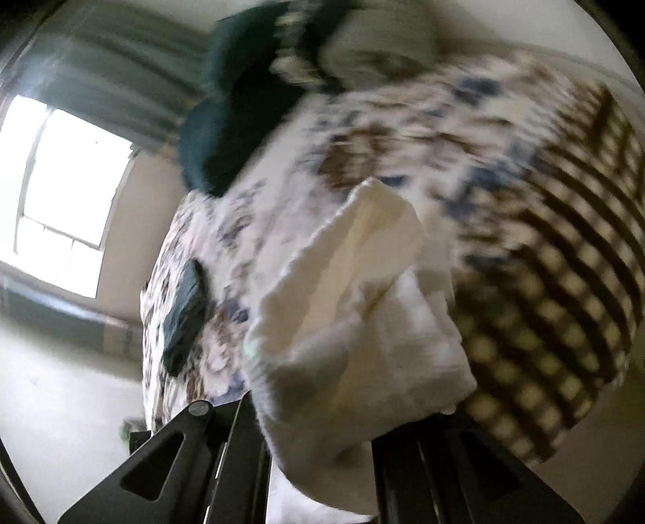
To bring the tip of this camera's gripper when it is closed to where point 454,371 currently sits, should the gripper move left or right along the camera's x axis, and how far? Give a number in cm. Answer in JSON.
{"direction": "right", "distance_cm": 3.5}

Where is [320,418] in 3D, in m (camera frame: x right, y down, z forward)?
(0.000, 0.039, 0.059)

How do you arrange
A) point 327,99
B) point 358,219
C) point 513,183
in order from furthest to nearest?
point 327,99 → point 513,183 → point 358,219

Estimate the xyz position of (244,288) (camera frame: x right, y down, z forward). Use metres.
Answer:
(-0.116, 0.023, 0.372)

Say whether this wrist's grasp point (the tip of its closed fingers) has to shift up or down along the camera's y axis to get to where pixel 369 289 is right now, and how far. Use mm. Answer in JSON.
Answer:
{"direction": "up", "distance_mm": 32}

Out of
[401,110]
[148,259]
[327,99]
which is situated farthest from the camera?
[148,259]

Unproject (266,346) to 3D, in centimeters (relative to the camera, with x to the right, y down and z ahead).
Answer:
(-1.4, 1.9, 6.3)

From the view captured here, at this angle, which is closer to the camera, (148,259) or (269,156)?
(269,156)

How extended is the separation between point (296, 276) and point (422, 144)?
234mm

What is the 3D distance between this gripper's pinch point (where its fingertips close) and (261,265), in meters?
0.246

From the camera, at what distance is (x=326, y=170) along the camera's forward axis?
0.322 metres

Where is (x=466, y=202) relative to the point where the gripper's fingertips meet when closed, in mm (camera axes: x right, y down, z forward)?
(123, -97, 48)

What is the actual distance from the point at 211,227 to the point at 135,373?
245.9 centimetres

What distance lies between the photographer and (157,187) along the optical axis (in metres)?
1.352

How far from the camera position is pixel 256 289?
0.344 metres

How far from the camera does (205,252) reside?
0.559 meters

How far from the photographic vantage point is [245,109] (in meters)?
0.506

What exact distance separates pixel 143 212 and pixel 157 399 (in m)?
1.371

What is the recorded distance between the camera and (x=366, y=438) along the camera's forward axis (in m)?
0.058

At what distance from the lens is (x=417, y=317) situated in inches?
2.61

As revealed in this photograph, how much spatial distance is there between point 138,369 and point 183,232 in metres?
2.130

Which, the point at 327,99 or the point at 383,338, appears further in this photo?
the point at 327,99

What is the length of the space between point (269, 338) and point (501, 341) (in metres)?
0.157

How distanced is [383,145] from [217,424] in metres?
0.302

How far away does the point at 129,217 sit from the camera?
52.55 inches

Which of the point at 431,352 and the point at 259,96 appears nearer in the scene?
the point at 431,352

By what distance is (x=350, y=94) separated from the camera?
0.361m
